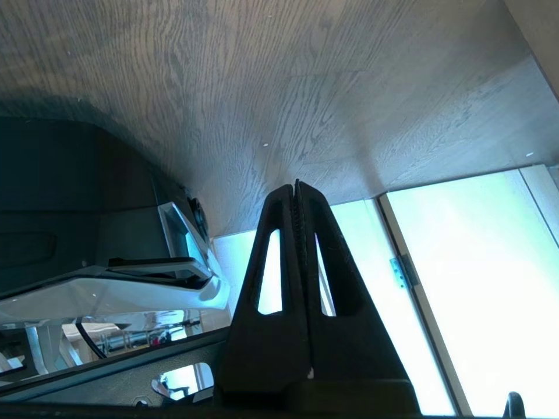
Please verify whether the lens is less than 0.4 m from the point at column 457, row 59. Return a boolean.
false
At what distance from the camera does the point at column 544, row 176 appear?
1.531 m
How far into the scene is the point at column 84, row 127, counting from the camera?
0.420 m
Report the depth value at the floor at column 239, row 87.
0.473 m
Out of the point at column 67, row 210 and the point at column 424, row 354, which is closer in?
the point at column 67, row 210
